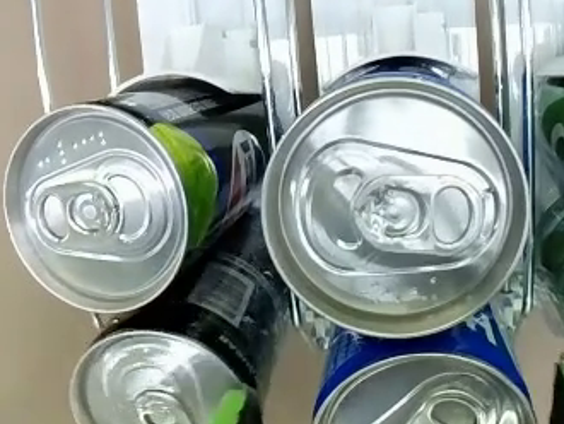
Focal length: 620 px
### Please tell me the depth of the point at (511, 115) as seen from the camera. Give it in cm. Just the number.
23.1

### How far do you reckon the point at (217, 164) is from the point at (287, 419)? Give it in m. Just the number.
0.179

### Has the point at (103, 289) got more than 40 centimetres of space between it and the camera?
no

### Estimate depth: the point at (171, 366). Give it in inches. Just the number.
6.1

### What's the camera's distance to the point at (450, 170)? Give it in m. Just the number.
0.112

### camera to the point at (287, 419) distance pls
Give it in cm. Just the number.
29.9

